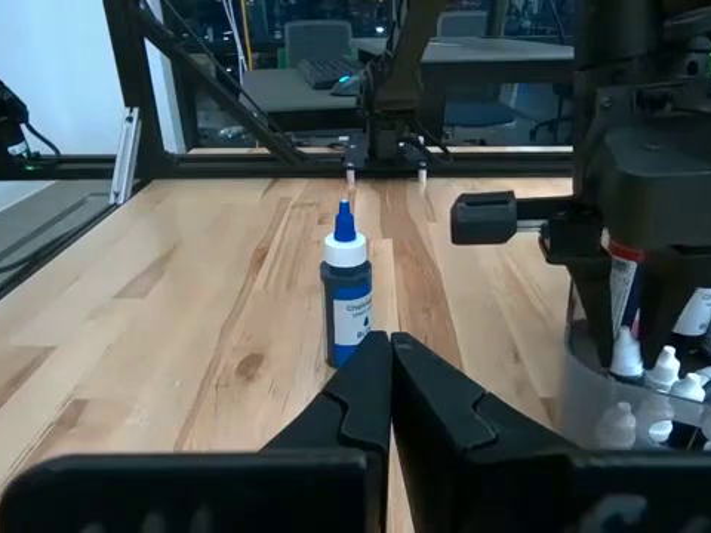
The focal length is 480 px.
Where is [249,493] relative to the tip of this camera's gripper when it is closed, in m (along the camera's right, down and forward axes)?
(-0.016, -0.002, -0.075)

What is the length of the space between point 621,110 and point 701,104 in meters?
0.031

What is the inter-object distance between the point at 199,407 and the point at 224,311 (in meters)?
0.115

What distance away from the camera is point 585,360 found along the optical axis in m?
0.272

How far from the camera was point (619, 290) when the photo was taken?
249mm

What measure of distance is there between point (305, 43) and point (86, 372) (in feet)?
10.705

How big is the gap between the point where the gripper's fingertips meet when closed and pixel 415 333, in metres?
0.277

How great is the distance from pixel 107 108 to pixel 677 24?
3.981m

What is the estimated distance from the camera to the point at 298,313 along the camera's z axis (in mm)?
408

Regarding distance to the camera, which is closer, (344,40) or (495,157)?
(495,157)

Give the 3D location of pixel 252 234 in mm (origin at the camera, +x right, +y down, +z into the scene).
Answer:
(-119, -37, 555)

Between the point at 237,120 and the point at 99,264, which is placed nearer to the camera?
the point at 99,264

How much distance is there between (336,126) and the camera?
3.264 feet

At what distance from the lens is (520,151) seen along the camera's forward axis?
2.584 ft

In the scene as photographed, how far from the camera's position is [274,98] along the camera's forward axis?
3.482 ft

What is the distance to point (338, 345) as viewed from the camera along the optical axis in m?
0.332

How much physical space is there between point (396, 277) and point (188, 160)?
1.553 ft

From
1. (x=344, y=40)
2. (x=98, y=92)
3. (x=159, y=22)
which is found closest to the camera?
(x=159, y=22)

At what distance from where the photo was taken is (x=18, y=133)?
0.760m

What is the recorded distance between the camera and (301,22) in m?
3.163

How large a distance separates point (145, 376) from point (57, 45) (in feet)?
11.895

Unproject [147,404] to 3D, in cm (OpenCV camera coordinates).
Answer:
(-13.7, 9.1, 31.2)

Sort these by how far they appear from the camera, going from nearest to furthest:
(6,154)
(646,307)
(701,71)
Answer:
(701,71) < (646,307) < (6,154)

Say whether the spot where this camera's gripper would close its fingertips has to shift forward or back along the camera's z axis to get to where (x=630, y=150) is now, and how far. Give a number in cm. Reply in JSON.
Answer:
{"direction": "forward", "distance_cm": 8.1}

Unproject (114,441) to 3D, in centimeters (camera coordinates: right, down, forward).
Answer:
(-14.5, 10.6, 28.4)

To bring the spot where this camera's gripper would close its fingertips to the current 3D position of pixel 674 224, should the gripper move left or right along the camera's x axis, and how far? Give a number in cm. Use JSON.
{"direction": "right", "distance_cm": 10.8}

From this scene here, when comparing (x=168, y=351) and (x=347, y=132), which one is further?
(x=347, y=132)
